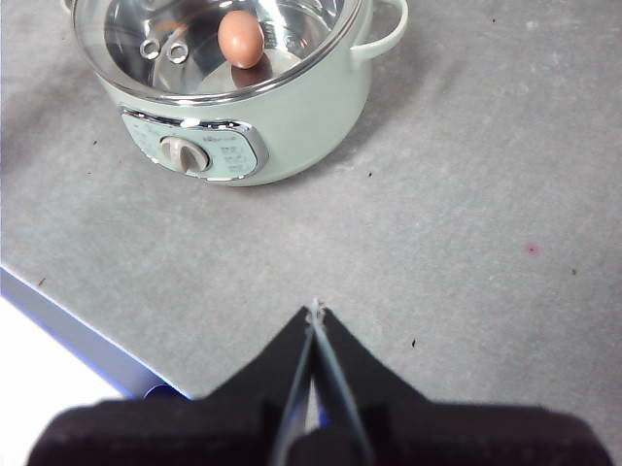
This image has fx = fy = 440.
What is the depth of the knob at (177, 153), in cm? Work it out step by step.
Real span: about 4.0 cm
Endpoints: (160, 148), (208, 164)
Span in pixels = sqrt((208 - 160)^2 + (164 - 148)^2) = 51 px
Distance from the camera = focal length * real span / span in pixels = 440 * 4.0 / 51 = 34.5 cm
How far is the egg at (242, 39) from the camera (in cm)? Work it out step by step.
Real span: about 4.3 cm
Endpoints: (218, 39), (263, 39)
Span in pixels = 263 - 218 = 45 px
Distance from the camera = focal length * real span / span in pixels = 440 * 4.3 / 45 = 42.0 cm
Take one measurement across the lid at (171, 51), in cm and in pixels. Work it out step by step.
Real span: about 19.6 cm
Endpoints: (86, 51), (328, 51)
Span in pixels = 328 - 86 = 242 px
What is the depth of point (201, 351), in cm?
37.5
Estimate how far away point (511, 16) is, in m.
0.488
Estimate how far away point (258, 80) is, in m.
0.447
